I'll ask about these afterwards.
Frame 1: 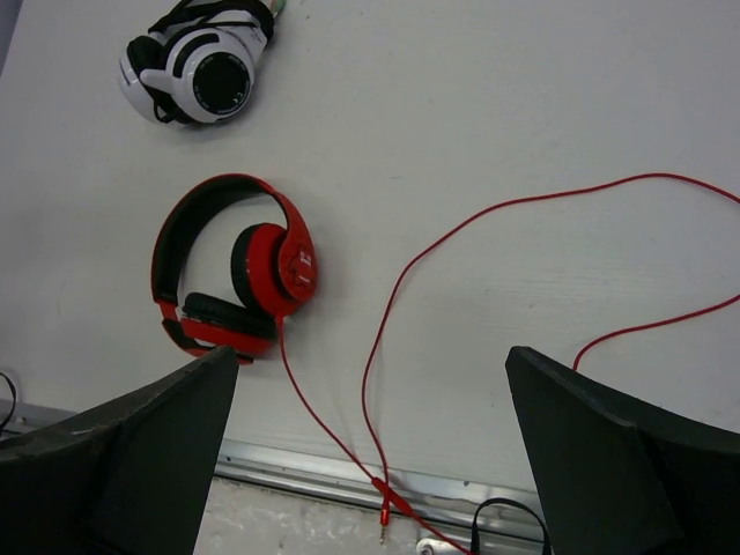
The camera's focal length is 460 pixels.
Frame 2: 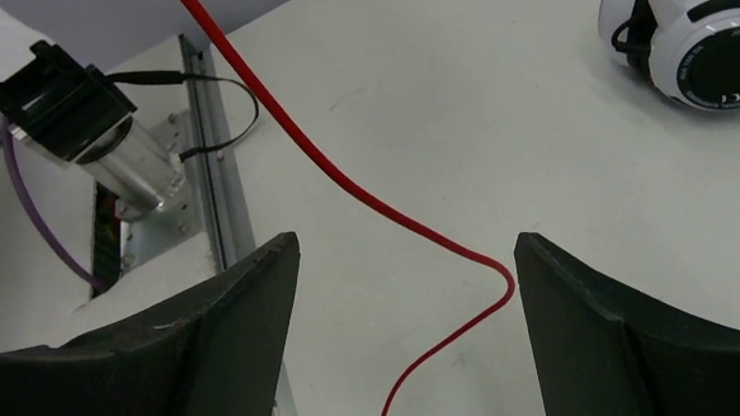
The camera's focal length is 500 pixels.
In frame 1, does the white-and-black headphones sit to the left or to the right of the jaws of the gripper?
left
